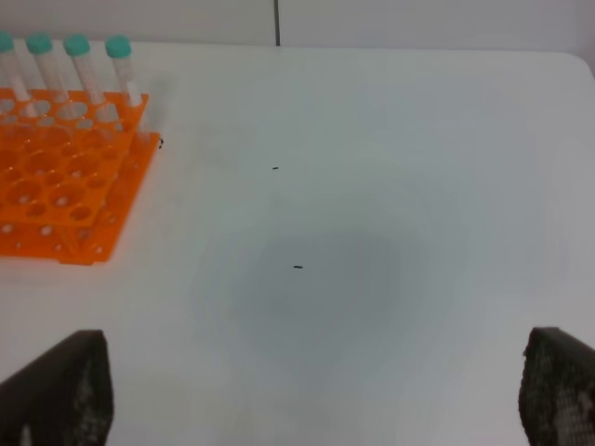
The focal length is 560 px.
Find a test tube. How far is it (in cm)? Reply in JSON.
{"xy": [9, 60], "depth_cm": 47.8}
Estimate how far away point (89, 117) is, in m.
0.49
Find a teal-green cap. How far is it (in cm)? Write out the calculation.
Position in the image: (118, 44)
Edge pixels: (105, 46), (130, 46)
Size in the image = 130 − 105 = 25 px
Real size ≈ 2.0 cm
Depth = focal length × real size / size in the image = 560 × 2.0 / 25 = 44.8 cm
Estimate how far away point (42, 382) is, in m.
0.09
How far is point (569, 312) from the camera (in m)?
0.44
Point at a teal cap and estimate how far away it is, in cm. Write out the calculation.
Position in the image: (38, 42)
Edge pixels: (27, 47), (50, 39)
Size in the image = √((50 − 27)² + (47 − 39)²) = 24 px
Real size ≈ 2.0 cm
Depth = focal length × real size / size in the image = 560 × 2.0 / 24 = 46.7 cm
